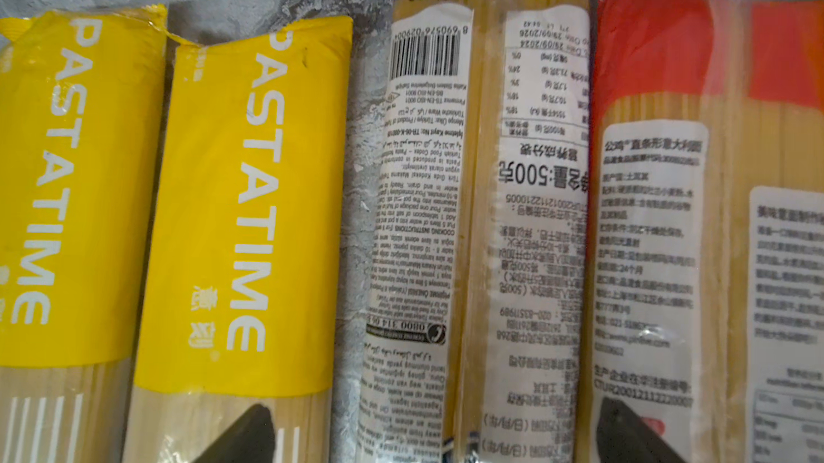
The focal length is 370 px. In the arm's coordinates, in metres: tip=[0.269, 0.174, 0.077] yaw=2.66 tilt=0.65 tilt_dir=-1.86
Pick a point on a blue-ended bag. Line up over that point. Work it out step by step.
Blue-ended bag: at (478, 206)
Spot straight below the gripper: (444, 378)
Gap right in the image ≈ 0.014 m
Gap up in the image ≈ 0.059 m
Image right, in the arm's axes = (cos(yaw), sin(yaw)) = (cos(2.66), sin(2.66)) = (-0.886, 0.463)
Image up, in the arm's axes = (-sin(yaw), cos(yaw)) = (-0.463, -0.886)
Move = gap right × image right + gap up × image up = 0.014 × (-0.886, 0.463) + 0.059 × (-0.463, -0.886) = (-0.040, -0.046) m
New position = tip + move = (0.269, 0.174) + (-0.040, -0.046) = (0.229, 0.128) m
Length of the move = √((-0.040)² + (-0.046)²) = 0.061 m
Lined up before the move (within 0.02 m)? 0.061 ≥ 0.02, so no
